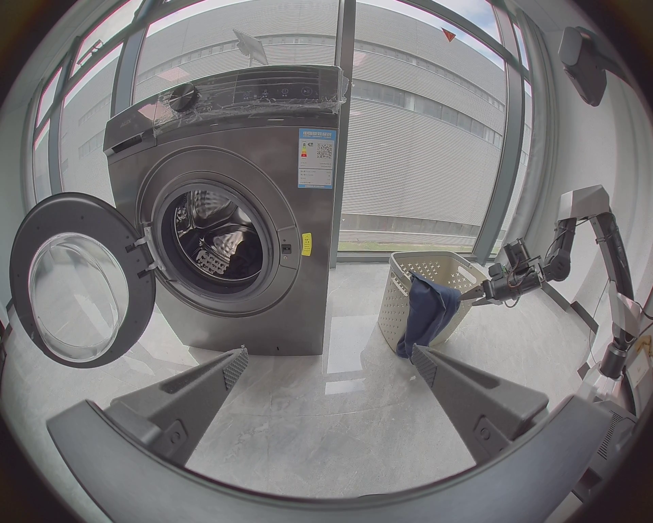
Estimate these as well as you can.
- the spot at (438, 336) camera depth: 63 cm.
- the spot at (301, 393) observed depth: 51 cm.
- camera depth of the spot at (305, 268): 42 cm.
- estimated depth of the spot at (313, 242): 38 cm.
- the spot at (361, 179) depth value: 106 cm.
